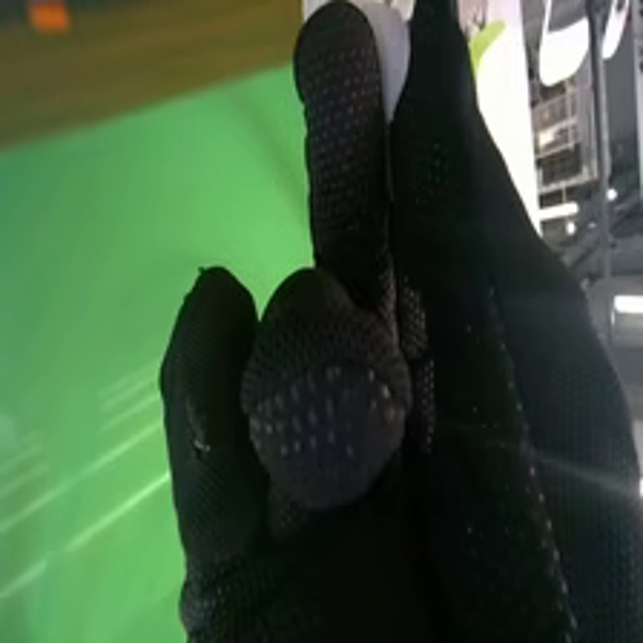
Tell me which of the point at [219, 515] and the point at [110, 27] sits nearer to the lens.
A) the point at [110, 27]
B) the point at [219, 515]
B
Measure the straight-line distance from the point at [219, 515] to the point at [110, 27].
A) 22.7 cm
B) 12.5 cm
A
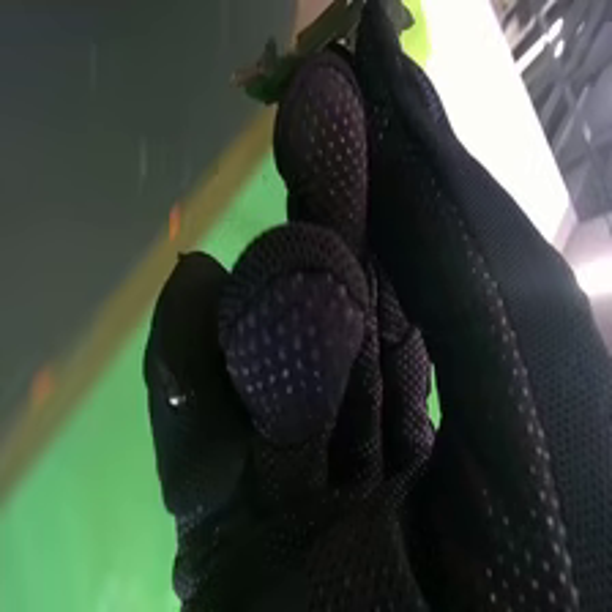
Tell me which of the point at [178, 129] and the point at [506, 460] sits nearer to the lens.
A) the point at [178, 129]
B) the point at [506, 460]
B
Measure the straight-line distance from the point at [460, 340] to the point at [531, 381].
1.2 cm
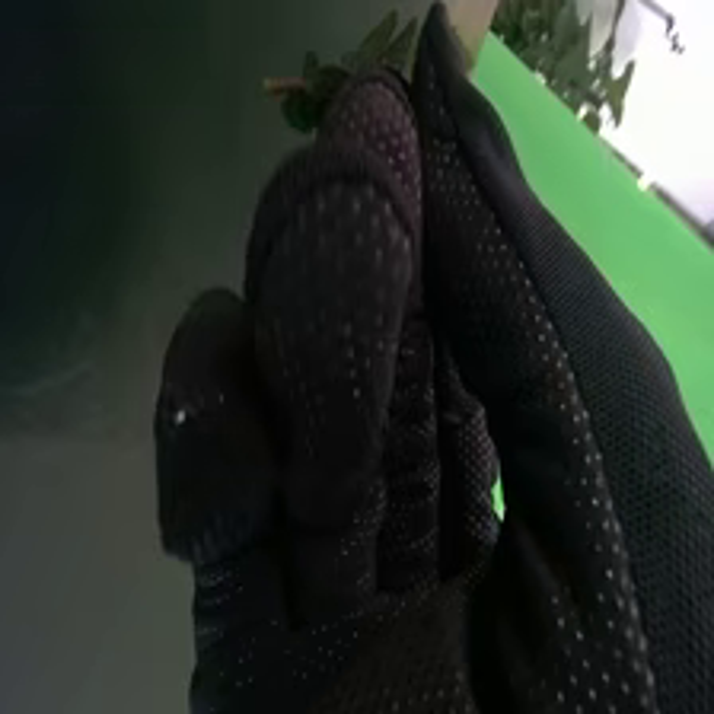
Measure the straight-line distance from the point at [594, 342] to the point at [559, 298].
0.7 cm
